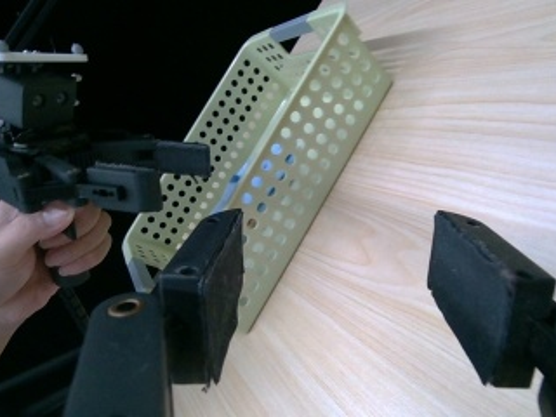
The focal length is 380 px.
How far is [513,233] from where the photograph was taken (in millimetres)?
196

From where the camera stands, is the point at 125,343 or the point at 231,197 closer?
the point at 125,343

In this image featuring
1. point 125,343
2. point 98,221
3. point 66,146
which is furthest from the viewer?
point 98,221

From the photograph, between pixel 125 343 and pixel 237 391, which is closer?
pixel 125 343

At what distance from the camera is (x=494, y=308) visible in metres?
0.070

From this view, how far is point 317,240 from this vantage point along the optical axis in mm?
321

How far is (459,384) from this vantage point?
0.183 m

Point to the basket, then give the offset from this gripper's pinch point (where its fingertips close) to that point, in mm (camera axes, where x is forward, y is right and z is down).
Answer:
[297,131], offset (190, 1, -68)

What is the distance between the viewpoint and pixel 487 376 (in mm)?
72

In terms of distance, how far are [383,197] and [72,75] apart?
0.241 metres

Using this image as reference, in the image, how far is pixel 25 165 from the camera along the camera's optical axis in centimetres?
23.3

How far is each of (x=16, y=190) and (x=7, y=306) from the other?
11.6 cm

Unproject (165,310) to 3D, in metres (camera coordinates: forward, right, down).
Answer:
(0.071, -0.020, 0.019)

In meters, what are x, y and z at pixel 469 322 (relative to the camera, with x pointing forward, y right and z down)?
(0.079, 0.041, 0.025)

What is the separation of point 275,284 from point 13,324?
0.646 ft

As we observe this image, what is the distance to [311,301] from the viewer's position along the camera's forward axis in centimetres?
29.2

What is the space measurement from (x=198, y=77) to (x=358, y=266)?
0.798m

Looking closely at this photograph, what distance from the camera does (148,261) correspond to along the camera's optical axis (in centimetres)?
42.4
